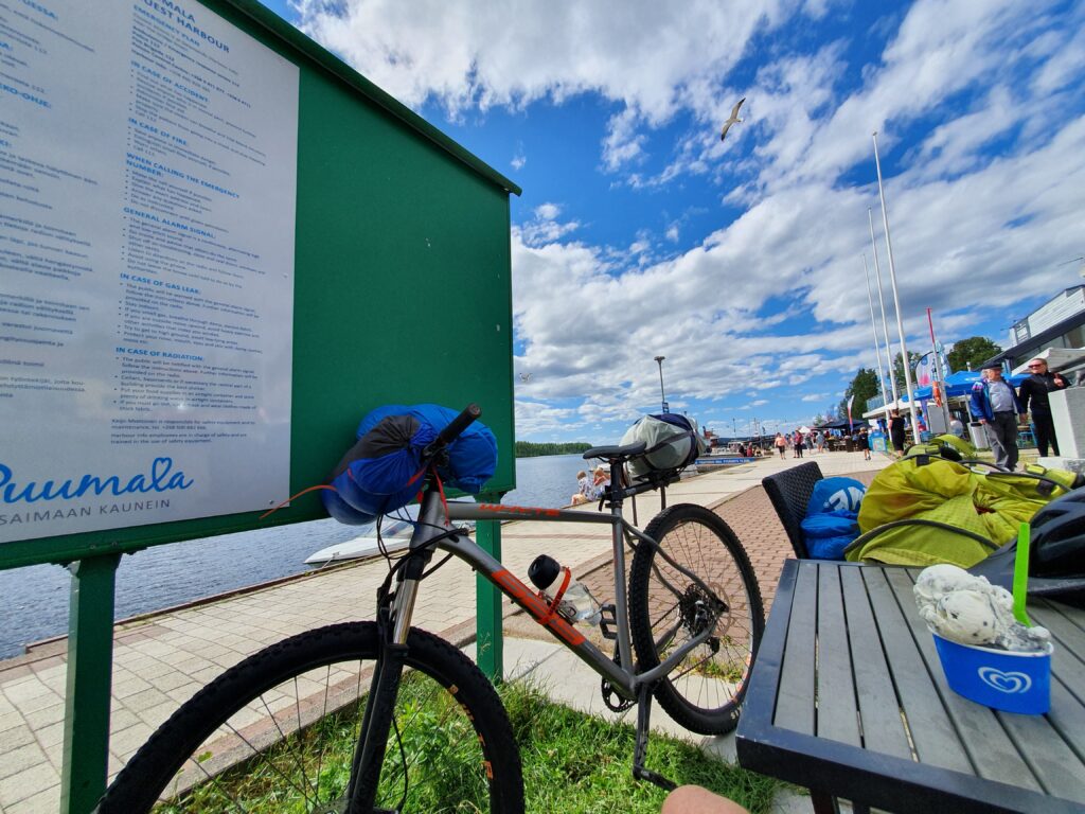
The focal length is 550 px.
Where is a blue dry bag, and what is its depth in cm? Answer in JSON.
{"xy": [401, 460], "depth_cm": 116.0}
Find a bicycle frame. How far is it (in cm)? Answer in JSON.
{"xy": [531, 597], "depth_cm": 134.8}
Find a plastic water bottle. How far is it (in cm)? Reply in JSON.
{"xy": [572, 595], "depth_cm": 151.8}
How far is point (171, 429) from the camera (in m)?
1.206
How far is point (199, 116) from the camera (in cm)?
130.2
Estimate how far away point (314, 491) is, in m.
1.487
